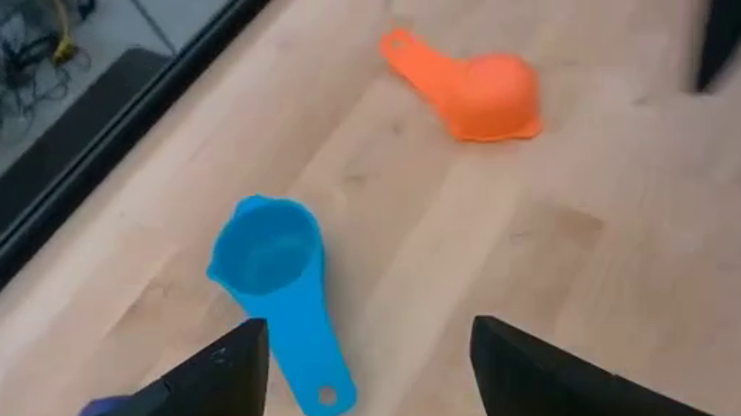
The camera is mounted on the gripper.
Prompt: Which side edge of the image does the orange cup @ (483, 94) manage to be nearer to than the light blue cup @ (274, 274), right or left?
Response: right

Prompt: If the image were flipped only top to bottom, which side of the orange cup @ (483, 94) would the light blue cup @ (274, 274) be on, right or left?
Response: left

